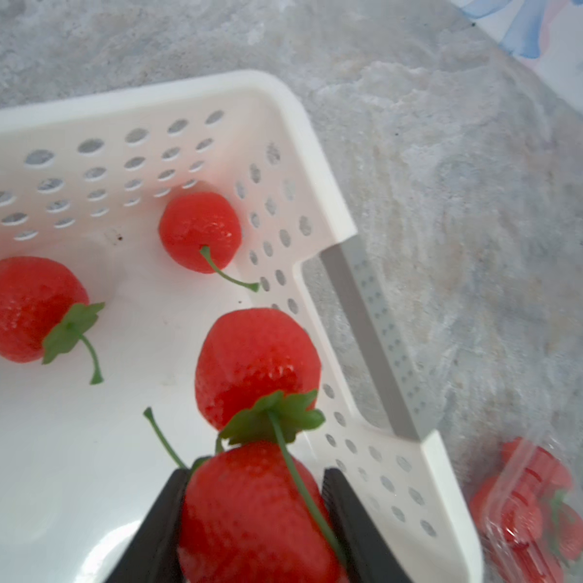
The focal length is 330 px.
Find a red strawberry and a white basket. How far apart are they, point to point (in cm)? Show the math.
Red strawberry: pixel (259, 357), depth ≈ 9.2 cm
White basket: pixel (7, 476), depth ≈ 13.8 cm
Gap across the image ≈ 12.0 cm
Depth gap = 13.8 - 9.2 = 4.6 cm
Distance = √(gap across the image² + depth gap²) = √(12.0² + 4.6²) = 12.9 cm
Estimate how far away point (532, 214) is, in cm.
33.0
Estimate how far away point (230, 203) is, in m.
0.16
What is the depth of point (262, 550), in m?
0.07
